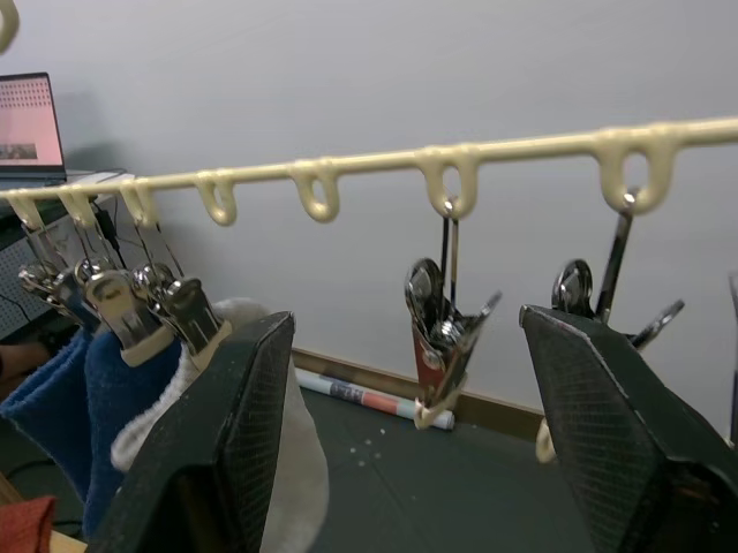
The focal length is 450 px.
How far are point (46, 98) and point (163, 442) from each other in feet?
3.959

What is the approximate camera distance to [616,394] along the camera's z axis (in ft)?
0.223

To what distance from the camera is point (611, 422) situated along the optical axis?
2.71 inches

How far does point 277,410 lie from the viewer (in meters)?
0.087

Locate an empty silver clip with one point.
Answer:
[444, 327]

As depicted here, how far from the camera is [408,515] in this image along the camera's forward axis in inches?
36.17

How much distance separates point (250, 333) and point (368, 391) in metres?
1.110

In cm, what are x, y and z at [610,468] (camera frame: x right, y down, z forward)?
(3.7, 3.0, 6.9)

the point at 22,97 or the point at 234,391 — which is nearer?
the point at 234,391

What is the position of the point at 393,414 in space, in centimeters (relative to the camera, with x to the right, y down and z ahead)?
(6.0, 35.1, 113.0)

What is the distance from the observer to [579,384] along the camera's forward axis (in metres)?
0.079

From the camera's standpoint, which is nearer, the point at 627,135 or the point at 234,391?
the point at 234,391

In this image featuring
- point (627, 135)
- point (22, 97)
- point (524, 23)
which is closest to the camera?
point (627, 135)

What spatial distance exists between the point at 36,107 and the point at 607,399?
1.262 meters

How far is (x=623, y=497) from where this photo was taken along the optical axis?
0.217ft

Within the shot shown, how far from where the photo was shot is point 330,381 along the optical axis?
119.3 centimetres

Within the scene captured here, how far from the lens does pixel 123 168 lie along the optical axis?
1.126 metres
